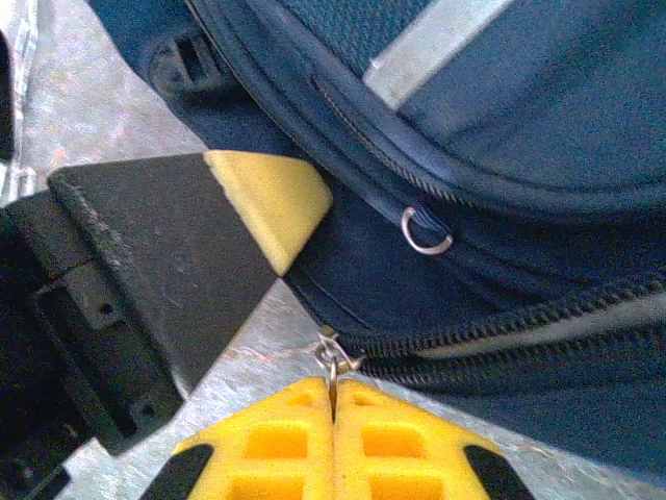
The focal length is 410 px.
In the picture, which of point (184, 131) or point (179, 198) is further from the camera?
point (184, 131)

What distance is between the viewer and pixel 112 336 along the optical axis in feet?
0.31

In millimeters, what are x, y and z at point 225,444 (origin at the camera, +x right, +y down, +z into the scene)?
(-18, 31, 64)

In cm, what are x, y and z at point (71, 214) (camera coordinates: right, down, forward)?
(-5.9, -0.7, 8.9)

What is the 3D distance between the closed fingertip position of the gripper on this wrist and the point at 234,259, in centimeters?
4.1

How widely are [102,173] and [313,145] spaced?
0.06 meters

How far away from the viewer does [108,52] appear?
289mm

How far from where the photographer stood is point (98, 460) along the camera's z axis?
24.4 cm

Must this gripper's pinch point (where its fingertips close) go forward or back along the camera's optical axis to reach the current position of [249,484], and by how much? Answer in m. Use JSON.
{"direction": "back", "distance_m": 0.035}

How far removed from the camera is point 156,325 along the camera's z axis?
0.09m

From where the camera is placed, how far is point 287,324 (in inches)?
7.14

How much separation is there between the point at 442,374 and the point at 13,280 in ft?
0.34

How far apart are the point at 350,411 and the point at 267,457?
0.054 ft

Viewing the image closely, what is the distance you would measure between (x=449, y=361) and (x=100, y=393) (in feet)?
0.27

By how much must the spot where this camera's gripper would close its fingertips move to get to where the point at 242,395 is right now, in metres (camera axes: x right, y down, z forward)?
(-0.045, 0.035, 0.098)

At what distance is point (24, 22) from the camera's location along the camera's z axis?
0.37 m

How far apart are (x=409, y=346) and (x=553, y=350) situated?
0.03 meters

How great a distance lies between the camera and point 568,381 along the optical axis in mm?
93

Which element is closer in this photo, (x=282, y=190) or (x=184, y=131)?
(x=282, y=190)

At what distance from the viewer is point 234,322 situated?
0.10 m

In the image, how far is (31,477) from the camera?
0.261 ft

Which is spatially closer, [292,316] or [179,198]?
[179,198]

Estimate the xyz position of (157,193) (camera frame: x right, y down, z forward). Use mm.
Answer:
(-42, -12, 95)

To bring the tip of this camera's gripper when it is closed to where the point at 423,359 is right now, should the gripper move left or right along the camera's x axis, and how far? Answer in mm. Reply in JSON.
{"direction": "right", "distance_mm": 22}

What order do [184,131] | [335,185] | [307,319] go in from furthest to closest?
[184,131]
[307,319]
[335,185]

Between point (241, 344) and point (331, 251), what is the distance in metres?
0.08

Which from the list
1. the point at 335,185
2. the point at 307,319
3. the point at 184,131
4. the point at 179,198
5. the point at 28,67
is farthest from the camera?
the point at 28,67
